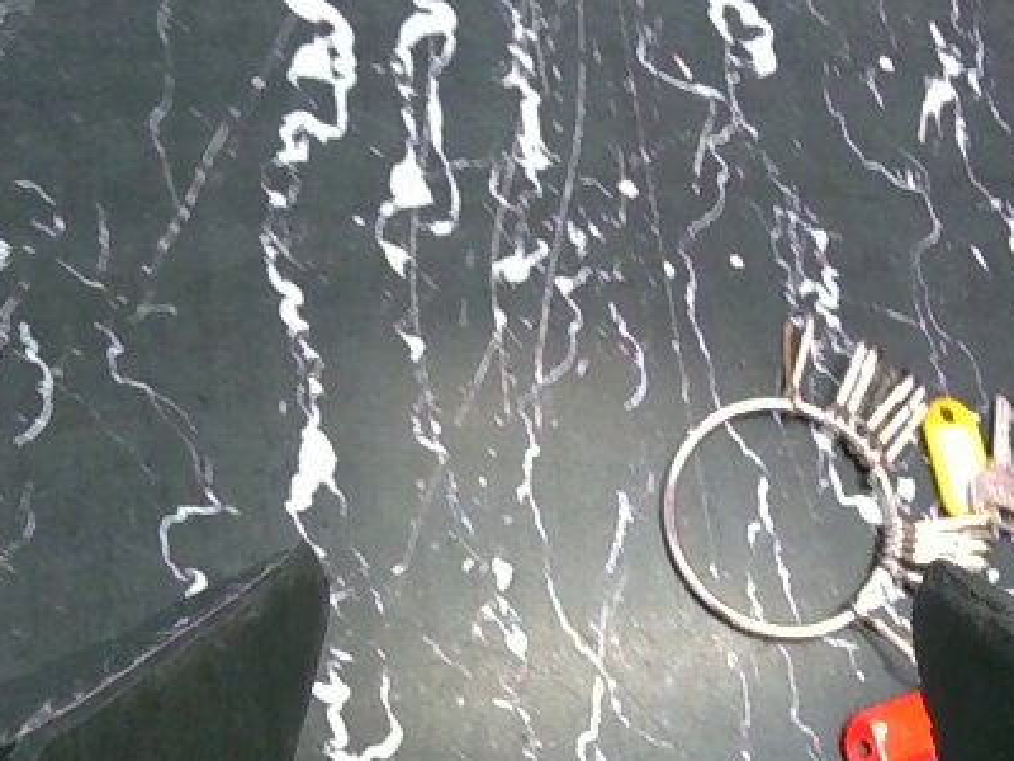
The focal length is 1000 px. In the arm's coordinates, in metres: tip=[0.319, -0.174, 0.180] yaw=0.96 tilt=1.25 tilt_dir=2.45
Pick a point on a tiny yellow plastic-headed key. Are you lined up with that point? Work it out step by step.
Tiny yellow plastic-headed key: at (951, 429)
Where the gripper would land, going straight down: (501, 708)
Error right in the picture ≈ 0.157 m
Error up in the picture ≈ 0.102 m
Picture right, in the arm's axes = (cos(yaw), sin(yaw)) = (cos(0.96), sin(0.96)) = (0.574, 0.819)
Picture up, in the arm's axes = (-sin(yaw), cos(yaw)) = (-0.819, 0.574)
Move = error right × picture right + error up × picture up = 0.157 × (0.574, 0.819) + 0.102 × (-0.819, 0.574) = (0.007, 0.187) m
Target = tip + move = (0.319, -0.174) + (0.007, 0.187) = (0.326, 0.013) m
Distance to move = √(0.007² + 0.187²) = 0.187 m
Lined up (within 0.02 m)? 0.187 ≥ 0.02, so no
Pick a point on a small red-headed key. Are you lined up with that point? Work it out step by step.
Small red-headed key: at (888, 741)
Where the gripper would land, going straight down: (501, 708)
Error right in the picture ≈ 0.123 m
Error up in the picture ≈ -0.008 m
Picture right, in the arm's axes = (cos(yaw), sin(yaw)) = (cos(0.96), sin(0.96)) = (0.574, 0.819)
Picture up, in the arm's axes = (-sin(yaw), cos(yaw)) = (-0.819, 0.574)
Move = error right × picture right + error up × picture up = 0.123 × (0.574, 0.819) + (-0.008) × (-0.819, 0.574) = (0.077, 0.096) m
Target = tip + move = (0.319, -0.174) + (0.077, 0.096) = (0.396, -0.078) m
Distance to move = √(0.077² + 0.096²) = 0.123 m
Lined up (within 0.02 m)? 0.123 ≥ 0.02, so no
